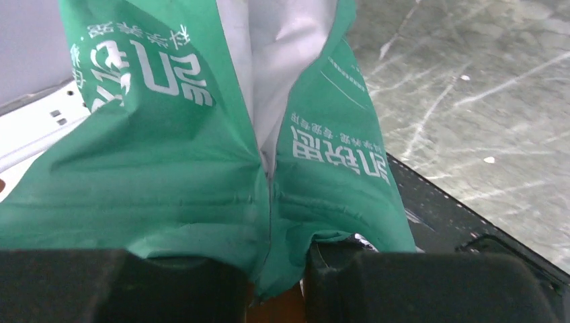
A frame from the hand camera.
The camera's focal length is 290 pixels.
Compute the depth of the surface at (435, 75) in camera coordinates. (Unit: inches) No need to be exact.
12 inches
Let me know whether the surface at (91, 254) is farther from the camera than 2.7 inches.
no
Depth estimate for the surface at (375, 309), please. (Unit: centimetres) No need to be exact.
3 centimetres
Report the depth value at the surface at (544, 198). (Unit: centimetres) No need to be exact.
33 centimetres
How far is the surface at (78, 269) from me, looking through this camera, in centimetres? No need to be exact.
3 centimetres
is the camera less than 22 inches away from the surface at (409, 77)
yes
